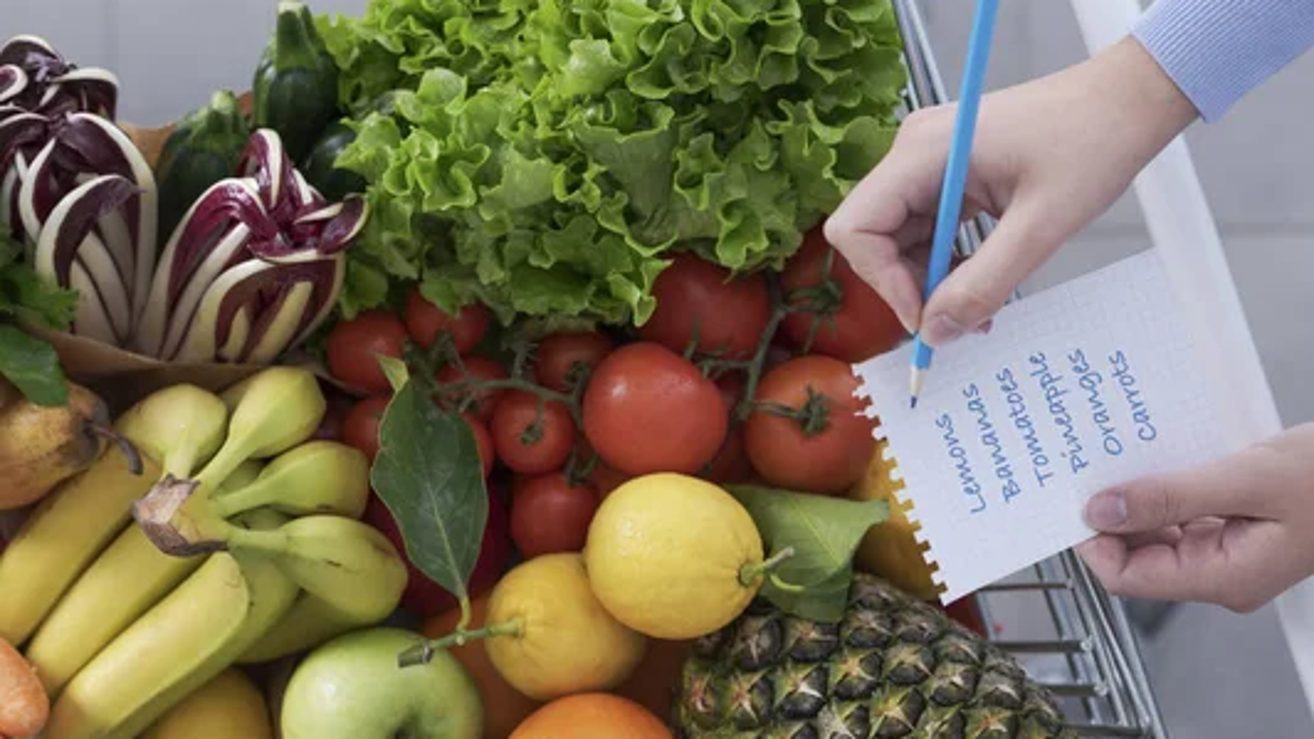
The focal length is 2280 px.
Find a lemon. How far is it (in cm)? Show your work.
Pixel: (673, 557)
Edges: (589, 530), (759, 584)
Size in the image = √((759 − 589)² + (584 − 530)²) = 178 px
Real size ≈ 7.3 cm
Depth = focal length × real size / size in the image = 2280 × 7.3 / 178 = 93.5 cm
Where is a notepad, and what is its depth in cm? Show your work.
Pixel: (1043, 418)
Edges: (910, 512), (1186, 329)
Size in the image = √((1186 − 910)² + (512 − 329)²) = 331 px
Real size ≈ 13.3 cm
Depth = focal length × real size / size in the image = 2280 × 13.3 / 331 = 91.6 cm
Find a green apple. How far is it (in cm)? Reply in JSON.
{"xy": [381, 727], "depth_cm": 93.5}
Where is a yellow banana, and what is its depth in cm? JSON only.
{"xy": [159, 663], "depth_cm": 94.1}
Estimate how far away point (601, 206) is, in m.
0.957
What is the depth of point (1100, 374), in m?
0.918
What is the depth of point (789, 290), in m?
1.026
